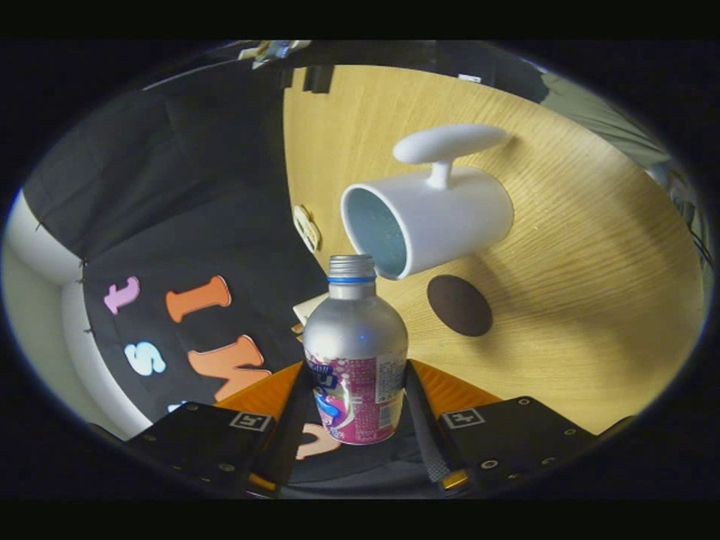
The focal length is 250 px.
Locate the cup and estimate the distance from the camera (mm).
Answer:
(427, 217), 99 mm

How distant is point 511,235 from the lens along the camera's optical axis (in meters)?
0.129

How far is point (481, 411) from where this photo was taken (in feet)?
0.227

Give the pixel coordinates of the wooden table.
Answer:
(583, 300)

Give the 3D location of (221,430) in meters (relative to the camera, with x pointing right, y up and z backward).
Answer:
(-0.048, -0.064, -0.058)

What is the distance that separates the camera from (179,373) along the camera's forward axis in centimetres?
59.4

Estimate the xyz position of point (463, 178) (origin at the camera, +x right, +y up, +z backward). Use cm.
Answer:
(5.3, 5.3, -10.9)

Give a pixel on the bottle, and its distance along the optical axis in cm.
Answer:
(355, 352), 11.1 cm

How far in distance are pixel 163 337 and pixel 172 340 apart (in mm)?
41

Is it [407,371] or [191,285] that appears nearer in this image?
[407,371]

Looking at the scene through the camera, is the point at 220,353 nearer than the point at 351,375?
No

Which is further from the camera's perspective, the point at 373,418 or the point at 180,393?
the point at 180,393

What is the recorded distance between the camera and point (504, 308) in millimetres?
158

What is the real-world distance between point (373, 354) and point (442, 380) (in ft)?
0.135

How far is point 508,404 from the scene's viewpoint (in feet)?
0.227

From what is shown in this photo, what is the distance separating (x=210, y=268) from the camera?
2.272ft

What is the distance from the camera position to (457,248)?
0.369 feet

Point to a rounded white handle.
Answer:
[449,144]

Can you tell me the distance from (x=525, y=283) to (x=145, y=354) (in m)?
1.023

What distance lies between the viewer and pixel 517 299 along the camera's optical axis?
0.144 m

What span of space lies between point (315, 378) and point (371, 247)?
9.2cm
